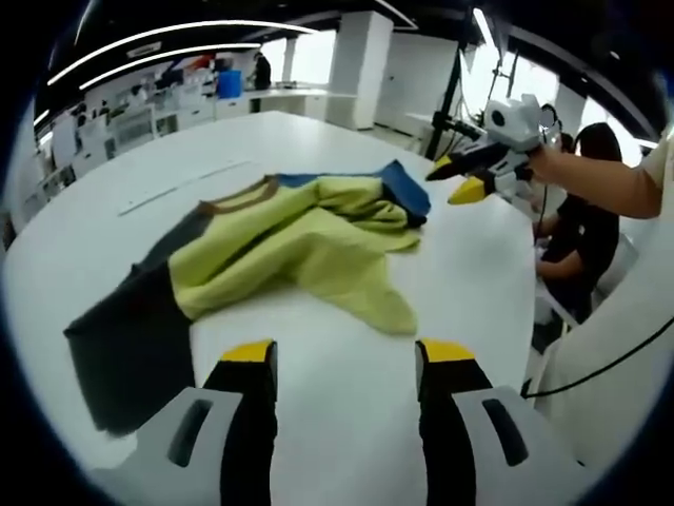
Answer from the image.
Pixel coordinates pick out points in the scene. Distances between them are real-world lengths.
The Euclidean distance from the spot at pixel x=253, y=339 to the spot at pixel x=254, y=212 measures 12.6 centimetres.
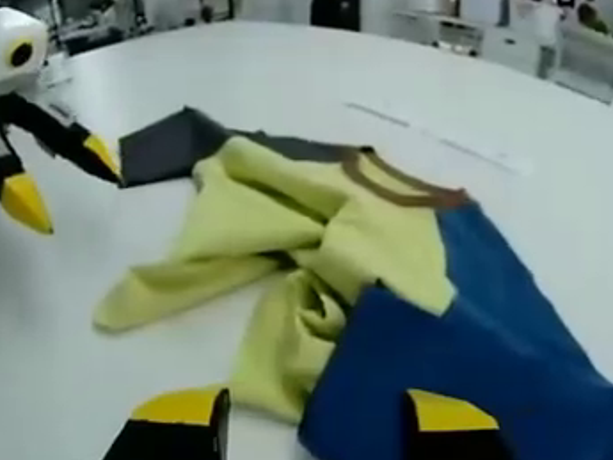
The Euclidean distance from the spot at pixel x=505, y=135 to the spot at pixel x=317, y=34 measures 95.3 centimetres.
